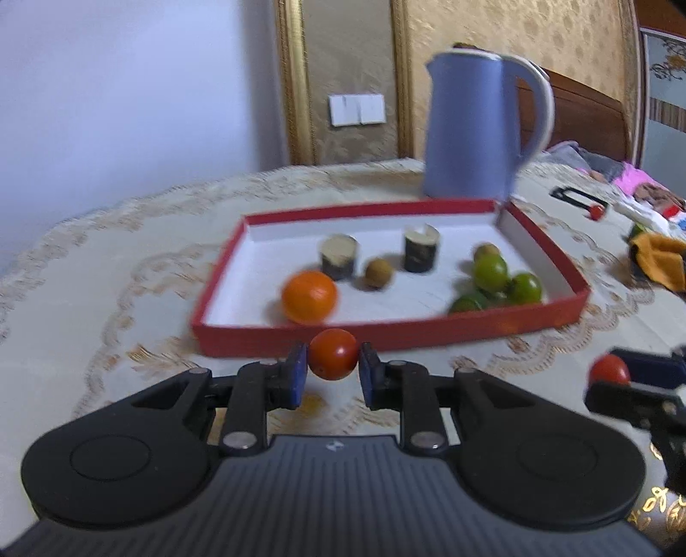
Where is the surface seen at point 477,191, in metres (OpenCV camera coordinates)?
(0.204, -0.115, 0.416)

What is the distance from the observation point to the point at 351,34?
734mm

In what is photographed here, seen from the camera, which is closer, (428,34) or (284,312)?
(284,312)

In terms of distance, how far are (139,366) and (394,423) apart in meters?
0.19

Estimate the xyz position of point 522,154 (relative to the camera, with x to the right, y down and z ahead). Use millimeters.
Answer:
(270, -168, 381)

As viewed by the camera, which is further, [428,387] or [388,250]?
[388,250]

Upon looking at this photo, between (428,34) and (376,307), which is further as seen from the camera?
(428,34)

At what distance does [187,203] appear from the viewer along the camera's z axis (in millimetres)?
519

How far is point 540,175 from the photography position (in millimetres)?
587

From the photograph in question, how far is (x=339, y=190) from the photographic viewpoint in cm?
51.1

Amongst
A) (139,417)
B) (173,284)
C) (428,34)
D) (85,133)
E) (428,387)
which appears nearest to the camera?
(139,417)

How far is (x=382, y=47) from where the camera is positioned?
78.1cm

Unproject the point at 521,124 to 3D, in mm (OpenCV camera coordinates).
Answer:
(755, -601, 1038)

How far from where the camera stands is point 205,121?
79.9 cm

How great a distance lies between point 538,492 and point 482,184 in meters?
0.44

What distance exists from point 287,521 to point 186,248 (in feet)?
1.27

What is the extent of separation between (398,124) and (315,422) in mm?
953

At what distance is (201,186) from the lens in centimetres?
60.2

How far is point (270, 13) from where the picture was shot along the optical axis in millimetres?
670

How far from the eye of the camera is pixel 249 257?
33.9 centimetres

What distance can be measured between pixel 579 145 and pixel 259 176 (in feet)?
5.48

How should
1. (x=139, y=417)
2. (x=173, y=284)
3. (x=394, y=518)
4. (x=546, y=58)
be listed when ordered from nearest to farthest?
(x=394, y=518) < (x=139, y=417) < (x=173, y=284) < (x=546, y=58)

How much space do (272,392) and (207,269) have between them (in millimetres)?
264
